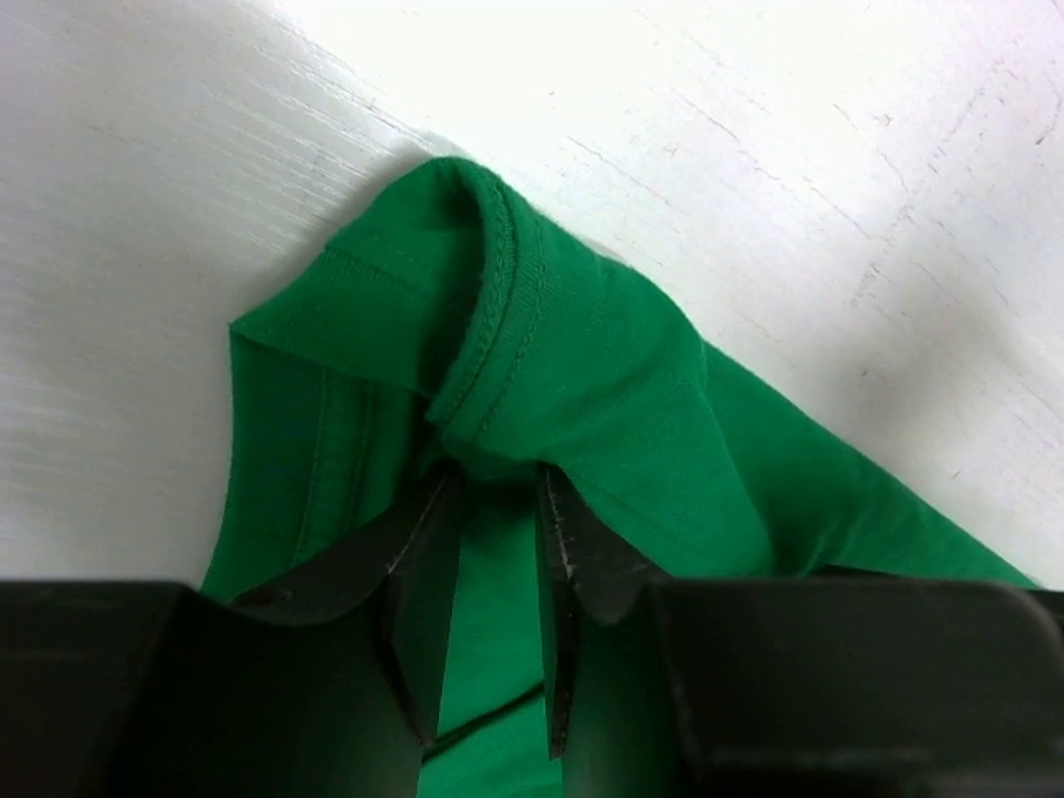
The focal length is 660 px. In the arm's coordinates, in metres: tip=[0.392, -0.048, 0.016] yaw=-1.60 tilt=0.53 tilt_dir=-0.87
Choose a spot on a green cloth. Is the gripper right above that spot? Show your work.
Green cloth: at (453, 325)
Where the gripper would land: (496, 478)
Error right in the image ≈ -0.008 m
Error up in the image ≈ 0.042 m
Image right, in the arm's axes = (cos(yaw), sin(yaw)) = (cos(-1.60), sin(-1.60)) = (-0.029, -1.000)
Image up, in the arm's axes = (-sin(yaw), cos(yaw)) = (1.000, -0.029)
Move = error right × image right + error up × image up = -0.008 × (-0.029, -1.000) + 0.042 × (1.000, -0.029) = (0.042, 0.007) m
Goal = tip + move = (0.392, -0.048) + (0.042, 0.007) = (0.434, -0.041) m
Length of the move = √(0.042² + 0.007²) = 0.043 m
Lined up (within 0.02 m)? 0.043 ≥ 0.02, so no
